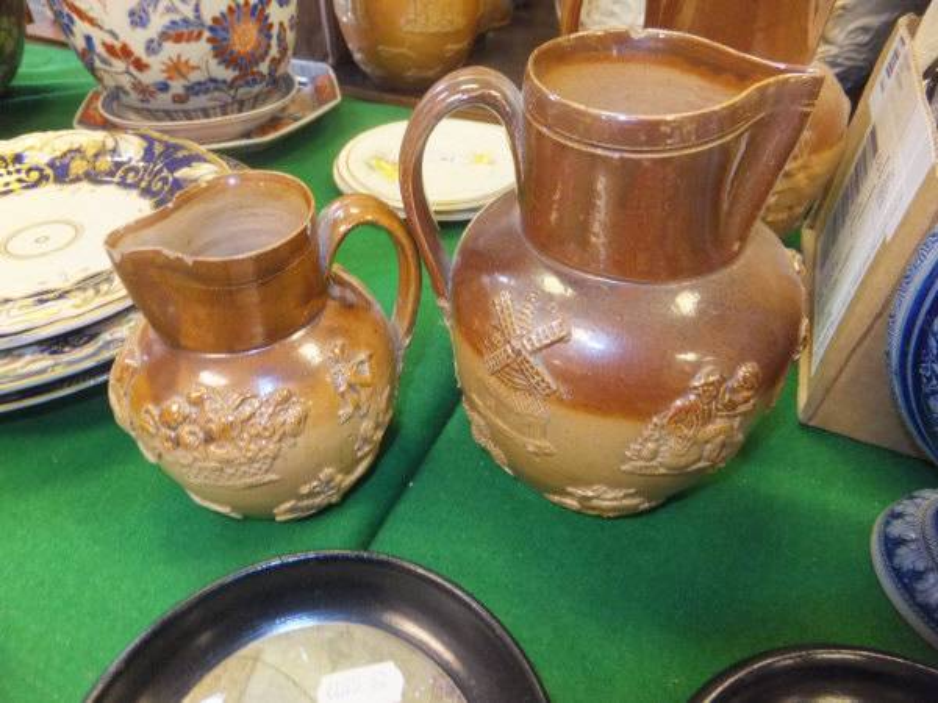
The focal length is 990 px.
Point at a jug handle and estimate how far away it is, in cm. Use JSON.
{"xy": [416, 144], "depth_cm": 40.7}
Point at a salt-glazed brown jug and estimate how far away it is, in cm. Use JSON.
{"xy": [621, 264], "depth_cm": 37.1}
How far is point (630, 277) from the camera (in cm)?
37.3
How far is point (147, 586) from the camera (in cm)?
43.7
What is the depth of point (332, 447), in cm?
41.6
